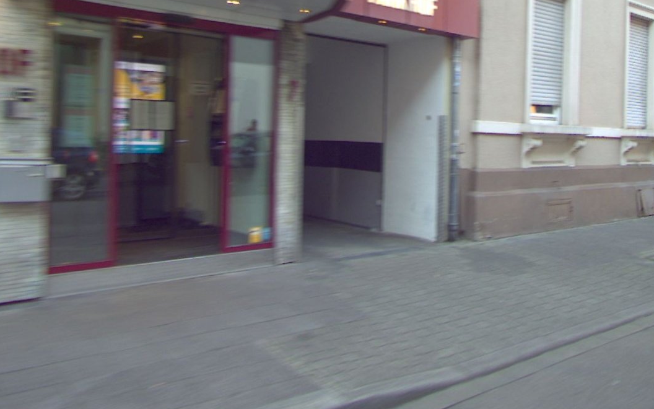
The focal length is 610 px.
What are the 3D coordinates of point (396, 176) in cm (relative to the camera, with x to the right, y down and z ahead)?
(96, -37, 838)

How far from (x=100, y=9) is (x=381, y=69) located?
4.40 meters

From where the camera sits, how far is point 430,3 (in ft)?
22.7

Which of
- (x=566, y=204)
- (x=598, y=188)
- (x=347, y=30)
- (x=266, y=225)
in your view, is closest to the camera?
(x=266, y=225)

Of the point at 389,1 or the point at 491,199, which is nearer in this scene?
the point at 389,1

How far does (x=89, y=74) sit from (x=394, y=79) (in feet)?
14.3

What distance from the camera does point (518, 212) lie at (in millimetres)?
8281

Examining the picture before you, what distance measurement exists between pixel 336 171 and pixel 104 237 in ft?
12.9

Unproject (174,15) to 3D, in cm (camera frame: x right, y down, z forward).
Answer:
(-134, -160, 538)

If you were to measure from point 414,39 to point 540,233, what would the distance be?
302 centimetres

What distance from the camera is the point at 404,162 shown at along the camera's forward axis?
8.24 meters

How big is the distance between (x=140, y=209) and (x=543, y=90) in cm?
593

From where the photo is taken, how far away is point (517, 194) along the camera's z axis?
8.31 m

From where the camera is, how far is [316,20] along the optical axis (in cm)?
707

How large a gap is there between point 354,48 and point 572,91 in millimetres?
3447

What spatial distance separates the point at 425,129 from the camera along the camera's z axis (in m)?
7.92

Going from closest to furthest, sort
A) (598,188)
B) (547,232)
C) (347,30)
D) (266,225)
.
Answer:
(266,225), (347,30), (547,232), (598,188)

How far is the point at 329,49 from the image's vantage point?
9.44 metres

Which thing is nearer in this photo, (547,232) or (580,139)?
(547,232)

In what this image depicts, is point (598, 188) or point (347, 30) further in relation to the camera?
point (598, 188)

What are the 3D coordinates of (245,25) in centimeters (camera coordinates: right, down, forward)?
(-79, -166, 584)

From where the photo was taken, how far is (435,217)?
789cm

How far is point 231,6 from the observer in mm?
5725
